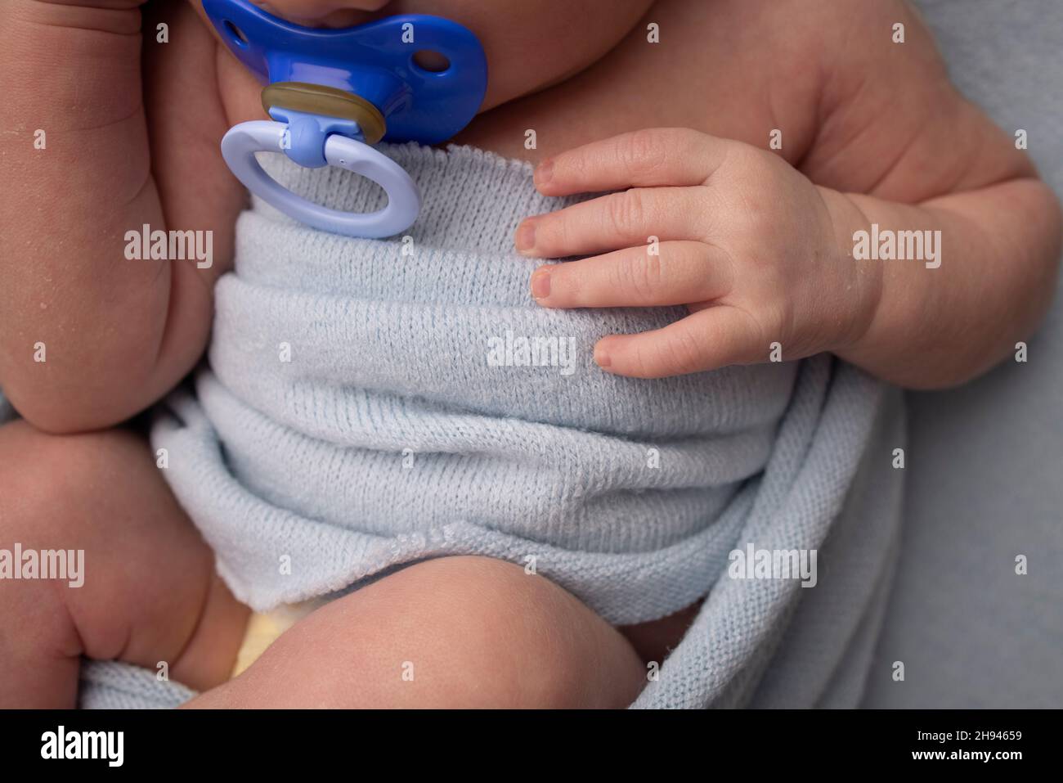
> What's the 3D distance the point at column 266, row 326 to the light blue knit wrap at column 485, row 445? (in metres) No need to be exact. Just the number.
0.05
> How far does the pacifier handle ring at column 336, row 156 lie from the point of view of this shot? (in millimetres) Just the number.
254
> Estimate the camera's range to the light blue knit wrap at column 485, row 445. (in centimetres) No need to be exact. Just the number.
27
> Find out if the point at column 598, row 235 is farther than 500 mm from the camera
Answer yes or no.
No.
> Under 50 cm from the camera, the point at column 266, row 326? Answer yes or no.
Yes.
